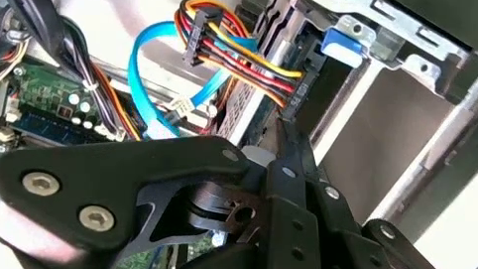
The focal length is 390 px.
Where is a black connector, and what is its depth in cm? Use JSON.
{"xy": [206, 15], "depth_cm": 15.6}
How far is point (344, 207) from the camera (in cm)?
12.1
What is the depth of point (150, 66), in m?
0.317
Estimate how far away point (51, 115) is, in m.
0.315
